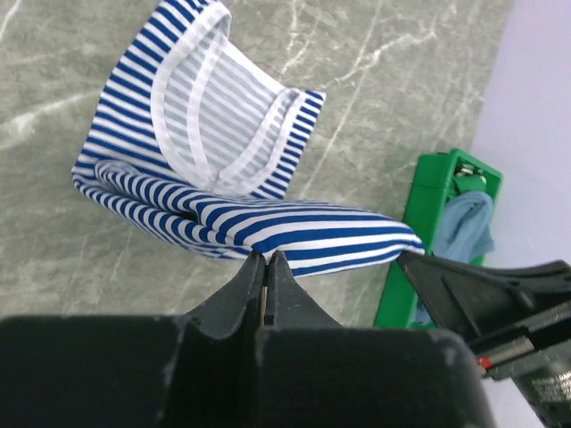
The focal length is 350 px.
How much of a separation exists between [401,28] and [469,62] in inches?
9.02

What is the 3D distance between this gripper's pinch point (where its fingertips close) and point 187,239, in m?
0.046

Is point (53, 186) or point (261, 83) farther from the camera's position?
point (261, 83)

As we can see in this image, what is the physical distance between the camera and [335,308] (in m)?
0.512

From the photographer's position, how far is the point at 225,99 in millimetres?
313

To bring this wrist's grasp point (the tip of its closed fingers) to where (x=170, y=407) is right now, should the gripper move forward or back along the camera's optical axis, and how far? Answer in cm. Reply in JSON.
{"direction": "back", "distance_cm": 11.5}

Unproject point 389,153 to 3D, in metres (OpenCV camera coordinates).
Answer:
(0.153, -0.091, 0.506)

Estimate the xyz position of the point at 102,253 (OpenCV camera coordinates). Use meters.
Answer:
(-0.145, 0.030, 0.276)

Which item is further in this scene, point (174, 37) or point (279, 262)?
point (174, 37)

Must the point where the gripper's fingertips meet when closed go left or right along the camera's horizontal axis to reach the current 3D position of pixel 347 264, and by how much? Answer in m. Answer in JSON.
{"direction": "right", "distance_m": 0.041}

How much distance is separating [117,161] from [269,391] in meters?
0.259

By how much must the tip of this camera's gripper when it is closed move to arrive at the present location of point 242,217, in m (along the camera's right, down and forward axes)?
(-0.013, -0.017, 0.009)

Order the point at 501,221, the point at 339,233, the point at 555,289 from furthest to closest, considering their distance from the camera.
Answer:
the point at 501,221, the point at 555,289, the point at 339,233

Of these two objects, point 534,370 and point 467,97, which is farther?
point 467,97

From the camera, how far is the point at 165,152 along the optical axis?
0.927 ft

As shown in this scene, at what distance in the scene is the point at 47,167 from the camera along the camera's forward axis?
9.39 inches

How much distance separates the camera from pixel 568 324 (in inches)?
9.19

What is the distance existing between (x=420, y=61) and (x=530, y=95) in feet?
1.014

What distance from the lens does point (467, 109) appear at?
2.113 feet

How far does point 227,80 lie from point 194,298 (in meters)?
0.208

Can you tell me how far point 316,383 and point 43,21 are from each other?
28.0cm

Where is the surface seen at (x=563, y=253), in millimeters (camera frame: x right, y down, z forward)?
(492, 66, 608)

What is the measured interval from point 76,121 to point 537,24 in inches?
31.62

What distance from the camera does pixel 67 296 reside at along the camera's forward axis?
26.7 cm

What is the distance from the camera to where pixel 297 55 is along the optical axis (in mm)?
355

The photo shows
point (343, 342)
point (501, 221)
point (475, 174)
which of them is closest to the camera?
point (343, 342)

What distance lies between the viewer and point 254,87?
331mm
